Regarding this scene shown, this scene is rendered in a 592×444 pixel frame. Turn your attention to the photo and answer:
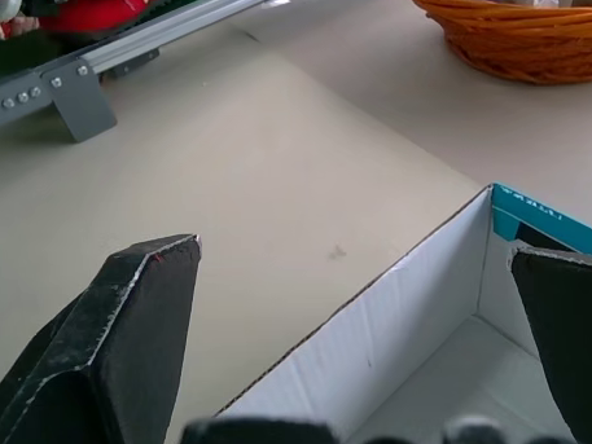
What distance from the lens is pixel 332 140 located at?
15.72 inches

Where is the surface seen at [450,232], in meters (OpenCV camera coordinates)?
(0.062, 0.004, 0.203)

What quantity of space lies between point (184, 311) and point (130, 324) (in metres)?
0.03

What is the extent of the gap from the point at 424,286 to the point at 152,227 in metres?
0.22

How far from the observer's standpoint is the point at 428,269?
0.20 metres

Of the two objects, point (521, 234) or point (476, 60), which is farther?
point (476, 60)

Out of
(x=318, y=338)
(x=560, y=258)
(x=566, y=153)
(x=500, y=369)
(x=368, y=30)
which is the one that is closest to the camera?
(x=560, y=258)

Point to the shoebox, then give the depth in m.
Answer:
[429, 347], 0.247 m

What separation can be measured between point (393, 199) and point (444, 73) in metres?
0.17

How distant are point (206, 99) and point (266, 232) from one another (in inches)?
8.09

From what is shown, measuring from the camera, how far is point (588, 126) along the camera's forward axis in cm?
35.6

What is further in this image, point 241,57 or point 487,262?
point 241,57

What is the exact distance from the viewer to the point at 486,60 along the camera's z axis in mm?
414

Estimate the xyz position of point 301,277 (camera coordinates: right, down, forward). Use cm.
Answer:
(0.3, 3.3, 30.3)

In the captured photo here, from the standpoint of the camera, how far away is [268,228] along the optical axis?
338mm

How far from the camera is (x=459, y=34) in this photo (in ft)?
1.35

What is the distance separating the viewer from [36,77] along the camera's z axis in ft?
1.26

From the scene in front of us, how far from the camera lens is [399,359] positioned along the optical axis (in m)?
0.23
